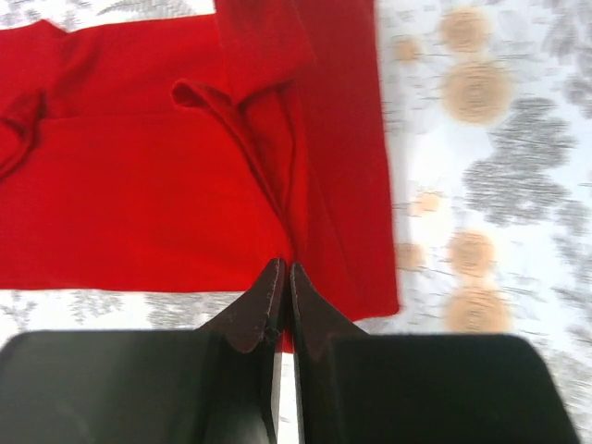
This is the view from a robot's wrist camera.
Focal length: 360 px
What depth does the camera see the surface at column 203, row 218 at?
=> 25.2 centimeters
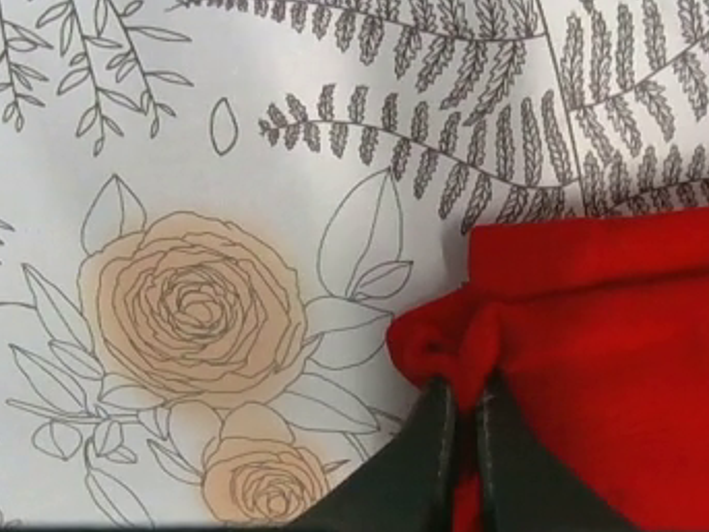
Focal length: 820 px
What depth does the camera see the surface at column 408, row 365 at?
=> 14.6 centimeters
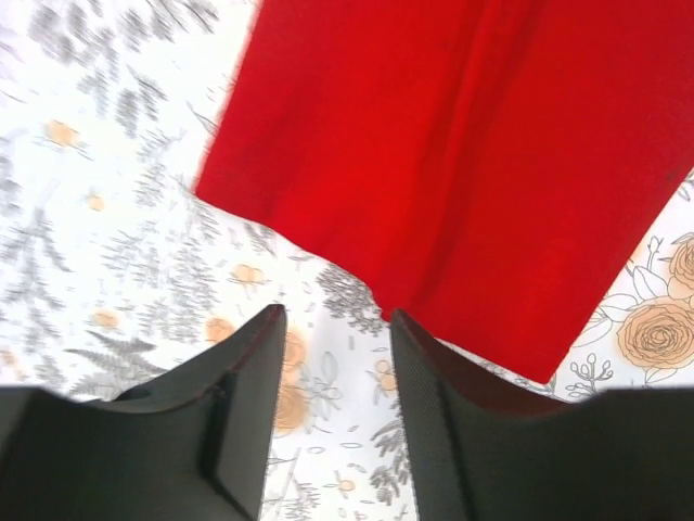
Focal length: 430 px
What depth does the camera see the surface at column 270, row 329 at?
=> 12.4 centimeters
